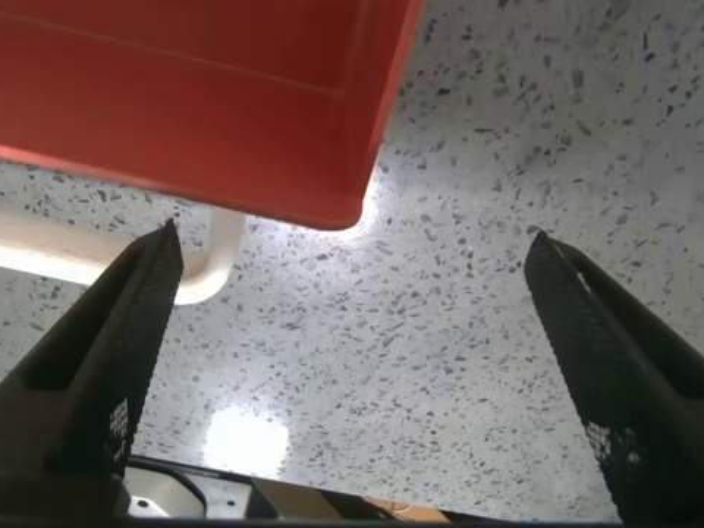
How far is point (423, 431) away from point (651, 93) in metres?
0.157

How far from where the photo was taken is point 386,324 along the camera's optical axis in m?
0.183

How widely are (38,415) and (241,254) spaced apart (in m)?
0.102

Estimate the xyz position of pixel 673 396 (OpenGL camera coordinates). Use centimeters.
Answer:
(5.1, -2.1, -7.8)

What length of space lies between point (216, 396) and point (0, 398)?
0.143m

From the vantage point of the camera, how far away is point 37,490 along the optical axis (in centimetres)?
5.8

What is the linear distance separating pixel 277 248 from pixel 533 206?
0.277 ft

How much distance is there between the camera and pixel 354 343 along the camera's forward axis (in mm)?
188

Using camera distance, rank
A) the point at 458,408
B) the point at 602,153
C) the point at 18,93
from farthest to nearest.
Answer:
the point at 458,408 > the point at 602,153 > the point at 18,93

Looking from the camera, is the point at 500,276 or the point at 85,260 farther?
the point at 500,276

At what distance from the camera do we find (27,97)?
0.085 metres

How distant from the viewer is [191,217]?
0.156 m

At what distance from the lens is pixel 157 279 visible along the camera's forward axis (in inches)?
3.99

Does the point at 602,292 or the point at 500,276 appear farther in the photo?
the point at 500,276

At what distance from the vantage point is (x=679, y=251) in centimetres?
16.5

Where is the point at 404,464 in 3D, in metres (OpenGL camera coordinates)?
(0.025, -0.098, -0.233)

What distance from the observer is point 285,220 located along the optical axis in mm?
79

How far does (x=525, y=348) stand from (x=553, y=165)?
76mm

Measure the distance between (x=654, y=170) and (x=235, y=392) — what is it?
0.571 feet

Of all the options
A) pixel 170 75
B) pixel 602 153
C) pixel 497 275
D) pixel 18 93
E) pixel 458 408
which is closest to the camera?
pixel 18 93

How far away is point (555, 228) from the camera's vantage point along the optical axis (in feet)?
0.525

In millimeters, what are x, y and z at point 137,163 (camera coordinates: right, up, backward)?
(-36, 17, -77)

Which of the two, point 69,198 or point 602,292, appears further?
point 69,198
